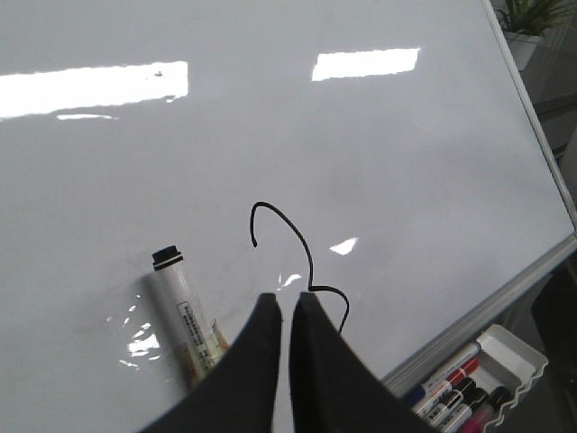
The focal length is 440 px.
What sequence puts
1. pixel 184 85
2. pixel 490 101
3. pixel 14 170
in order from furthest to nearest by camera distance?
pixel 490 101 > pixel 184 85 > pixel 14 170

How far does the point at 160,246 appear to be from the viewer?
0.24 meters

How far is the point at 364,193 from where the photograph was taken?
13.68 inches

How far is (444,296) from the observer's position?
15.06 inches

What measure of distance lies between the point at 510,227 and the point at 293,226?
11.47 inches

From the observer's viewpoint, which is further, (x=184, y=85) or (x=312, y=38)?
(x=312, y=38)

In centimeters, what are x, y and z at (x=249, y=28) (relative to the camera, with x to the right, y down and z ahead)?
(-2.8, -11.9, 31.3)

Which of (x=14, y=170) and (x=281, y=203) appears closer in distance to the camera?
(x=14, y=170)

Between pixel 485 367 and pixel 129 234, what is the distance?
0.51 metres

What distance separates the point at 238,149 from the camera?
287mm

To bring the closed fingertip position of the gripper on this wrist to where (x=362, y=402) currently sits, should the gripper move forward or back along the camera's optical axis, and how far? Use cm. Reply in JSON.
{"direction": "back", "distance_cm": 4.7}

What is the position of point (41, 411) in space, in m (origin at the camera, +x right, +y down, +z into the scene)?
(-0.109, 0.094, 0.199)

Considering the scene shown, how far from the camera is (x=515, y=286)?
0.45 meters

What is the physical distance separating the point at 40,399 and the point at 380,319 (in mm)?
218

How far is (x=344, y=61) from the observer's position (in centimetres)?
36.5

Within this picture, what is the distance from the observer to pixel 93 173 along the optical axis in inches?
9.16

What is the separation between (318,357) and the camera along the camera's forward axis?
8.3 centimetres

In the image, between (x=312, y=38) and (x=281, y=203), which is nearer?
(x=281, y=203)

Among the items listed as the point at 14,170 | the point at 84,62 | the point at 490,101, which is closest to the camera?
the point at 14,170

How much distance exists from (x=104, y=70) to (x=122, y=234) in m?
0.09

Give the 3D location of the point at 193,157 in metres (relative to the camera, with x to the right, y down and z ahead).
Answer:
(-0.058, -0.025, 0.268)

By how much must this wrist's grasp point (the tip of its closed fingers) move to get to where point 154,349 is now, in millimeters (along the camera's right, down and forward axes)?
(-69, 45, 114)

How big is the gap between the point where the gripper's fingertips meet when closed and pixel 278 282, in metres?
0.17

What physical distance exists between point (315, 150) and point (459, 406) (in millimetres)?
372

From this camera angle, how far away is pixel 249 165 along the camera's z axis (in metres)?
0.29

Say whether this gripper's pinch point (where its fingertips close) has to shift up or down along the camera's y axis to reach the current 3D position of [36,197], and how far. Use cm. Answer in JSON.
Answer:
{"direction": "up", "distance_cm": 3.4}

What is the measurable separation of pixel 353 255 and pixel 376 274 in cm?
2.6
